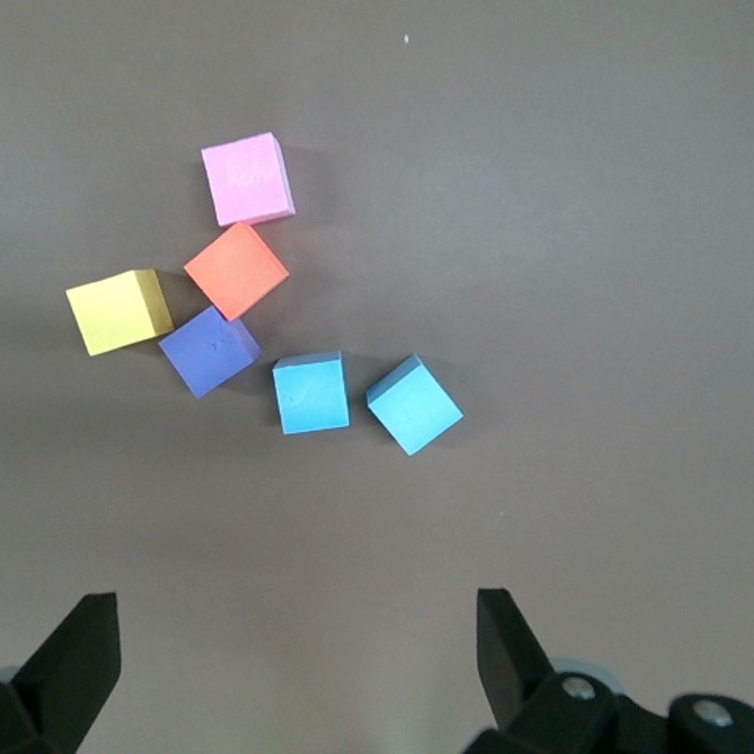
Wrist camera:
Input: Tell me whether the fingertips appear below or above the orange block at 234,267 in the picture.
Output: Below
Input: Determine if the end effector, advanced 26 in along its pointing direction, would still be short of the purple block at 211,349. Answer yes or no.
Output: No
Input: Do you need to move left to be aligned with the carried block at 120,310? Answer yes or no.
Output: Yes
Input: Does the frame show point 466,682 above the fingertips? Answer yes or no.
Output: No
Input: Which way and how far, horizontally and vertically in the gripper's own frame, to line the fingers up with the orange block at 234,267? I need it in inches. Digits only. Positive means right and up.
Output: [-2.9, 4.4]
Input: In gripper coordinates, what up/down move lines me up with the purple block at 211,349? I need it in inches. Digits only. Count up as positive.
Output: 1.7
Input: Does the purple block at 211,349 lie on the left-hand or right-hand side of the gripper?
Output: left
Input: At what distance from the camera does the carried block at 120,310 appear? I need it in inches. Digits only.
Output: 20.5
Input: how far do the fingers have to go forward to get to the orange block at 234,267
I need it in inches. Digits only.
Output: 14.3
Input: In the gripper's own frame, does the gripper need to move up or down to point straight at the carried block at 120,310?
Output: up
